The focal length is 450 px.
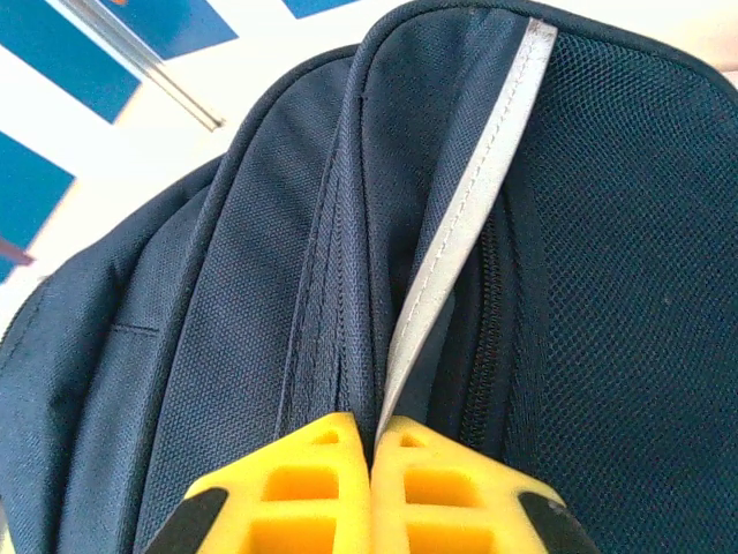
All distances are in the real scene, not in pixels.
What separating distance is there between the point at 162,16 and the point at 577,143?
0.740 metres

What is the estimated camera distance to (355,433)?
8.1cm

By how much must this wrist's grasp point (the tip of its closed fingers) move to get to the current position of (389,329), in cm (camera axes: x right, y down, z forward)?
(0.4, -2.2, 0.6)

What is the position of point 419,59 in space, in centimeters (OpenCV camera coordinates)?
(1.5, -6.2, 12.8)

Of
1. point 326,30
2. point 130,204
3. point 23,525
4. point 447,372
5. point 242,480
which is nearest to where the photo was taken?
point 242,480

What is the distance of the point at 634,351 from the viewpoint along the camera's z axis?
0.417ft

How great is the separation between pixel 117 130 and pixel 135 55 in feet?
0.434

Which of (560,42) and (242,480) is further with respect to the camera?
(560,42)

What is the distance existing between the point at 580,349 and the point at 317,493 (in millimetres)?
84

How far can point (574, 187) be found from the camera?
0.429 feet

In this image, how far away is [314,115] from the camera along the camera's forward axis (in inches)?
5.79

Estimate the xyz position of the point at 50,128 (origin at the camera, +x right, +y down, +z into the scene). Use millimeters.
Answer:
(-510, -239, 722)

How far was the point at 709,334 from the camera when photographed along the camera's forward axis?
0.438ft

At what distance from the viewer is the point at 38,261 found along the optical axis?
0.743 metres

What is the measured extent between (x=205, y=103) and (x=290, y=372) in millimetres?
883

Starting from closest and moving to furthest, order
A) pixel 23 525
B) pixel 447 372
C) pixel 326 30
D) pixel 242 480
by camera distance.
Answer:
pixel 242 480
pixel 447 372
pixel 23 525
pixel 326 30

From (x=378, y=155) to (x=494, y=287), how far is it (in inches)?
1.77

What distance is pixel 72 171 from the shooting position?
75.6cm

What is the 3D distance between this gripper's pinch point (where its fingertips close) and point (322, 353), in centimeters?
2.6

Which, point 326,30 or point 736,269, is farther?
point 326,30

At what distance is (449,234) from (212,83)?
0.808 metres

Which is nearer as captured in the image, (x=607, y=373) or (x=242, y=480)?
(x=242, y=480)

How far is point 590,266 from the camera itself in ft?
0.413

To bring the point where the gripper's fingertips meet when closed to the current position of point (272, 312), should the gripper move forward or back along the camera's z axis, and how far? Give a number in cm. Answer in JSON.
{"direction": "forward", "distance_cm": 3.2}

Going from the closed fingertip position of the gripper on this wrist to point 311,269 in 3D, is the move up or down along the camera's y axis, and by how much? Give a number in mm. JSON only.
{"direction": "up", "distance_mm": 36}

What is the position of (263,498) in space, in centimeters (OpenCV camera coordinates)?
(-1.4, 3.1, 6.3)

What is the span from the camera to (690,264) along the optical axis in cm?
13.3
